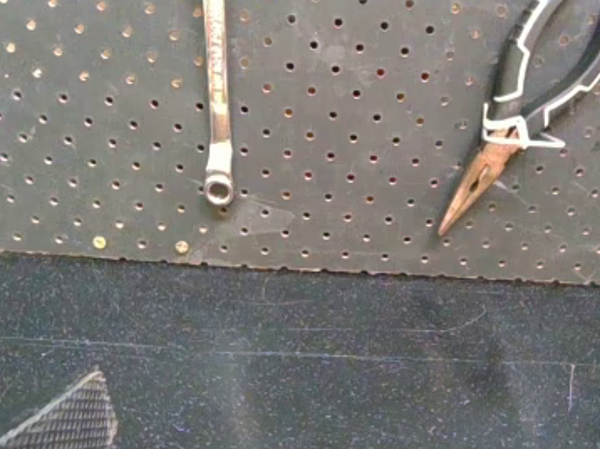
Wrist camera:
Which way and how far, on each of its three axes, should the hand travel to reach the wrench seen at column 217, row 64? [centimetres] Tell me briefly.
Roughly 9.5 centimetres left, 0.6 centimetres up and 22.8 centimetres forward.
